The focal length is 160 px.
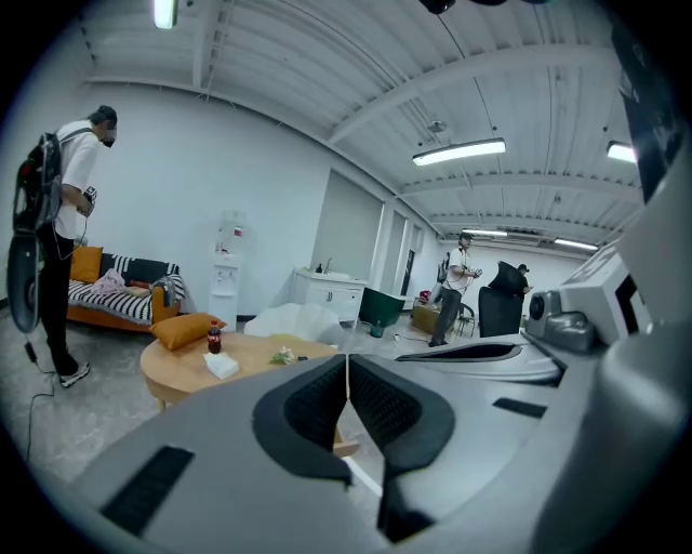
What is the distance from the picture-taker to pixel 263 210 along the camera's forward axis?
5.888ft

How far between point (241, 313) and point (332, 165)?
251.1 centimetres

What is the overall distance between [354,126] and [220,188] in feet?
5.666

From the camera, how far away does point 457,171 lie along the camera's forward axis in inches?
81.85

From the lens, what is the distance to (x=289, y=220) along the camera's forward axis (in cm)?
202.7

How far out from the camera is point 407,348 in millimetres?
2072

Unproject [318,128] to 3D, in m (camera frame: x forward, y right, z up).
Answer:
(1.786, -0.378, 2.061)

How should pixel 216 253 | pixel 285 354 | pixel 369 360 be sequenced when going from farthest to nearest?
pixel 216 253 → pixel 285 354 → pixel 369 360

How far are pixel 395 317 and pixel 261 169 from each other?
314.4 cm

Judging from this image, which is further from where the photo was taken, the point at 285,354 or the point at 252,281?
the point at 252,281

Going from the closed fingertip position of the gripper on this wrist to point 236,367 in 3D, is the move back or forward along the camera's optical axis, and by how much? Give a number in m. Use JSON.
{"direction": "forward", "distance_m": 0.428}

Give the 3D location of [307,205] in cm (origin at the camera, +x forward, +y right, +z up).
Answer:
(215.0, -53.4, 100.8)

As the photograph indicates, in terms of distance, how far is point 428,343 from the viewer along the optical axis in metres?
2.369

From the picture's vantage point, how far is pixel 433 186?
8.483 feet

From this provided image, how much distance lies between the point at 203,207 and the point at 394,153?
8.863ft

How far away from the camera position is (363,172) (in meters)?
2.693

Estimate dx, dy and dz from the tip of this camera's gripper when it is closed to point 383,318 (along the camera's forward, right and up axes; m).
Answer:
(2.480, 0.605, -0.630)

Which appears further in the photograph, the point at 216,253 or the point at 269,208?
the point at 269,208

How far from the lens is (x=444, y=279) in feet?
7.261

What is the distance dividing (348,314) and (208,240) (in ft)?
6.640

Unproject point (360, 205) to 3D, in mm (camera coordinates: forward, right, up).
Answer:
(2886, 275, 1338)

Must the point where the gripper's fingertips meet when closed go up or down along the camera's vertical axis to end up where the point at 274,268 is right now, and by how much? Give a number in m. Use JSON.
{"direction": "up", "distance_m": 0.158}

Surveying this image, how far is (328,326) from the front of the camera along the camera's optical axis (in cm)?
146.6

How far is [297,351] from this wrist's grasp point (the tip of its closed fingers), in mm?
838

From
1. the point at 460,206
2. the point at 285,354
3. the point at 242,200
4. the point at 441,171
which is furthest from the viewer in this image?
the point at 460,206

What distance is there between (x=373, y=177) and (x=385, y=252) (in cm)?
152.6

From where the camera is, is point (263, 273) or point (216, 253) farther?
point (263, 273)
